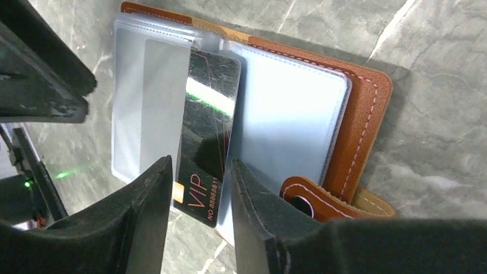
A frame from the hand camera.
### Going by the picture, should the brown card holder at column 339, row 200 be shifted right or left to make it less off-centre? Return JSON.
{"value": "left"}

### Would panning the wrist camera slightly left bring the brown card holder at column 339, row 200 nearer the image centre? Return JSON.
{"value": "no"}

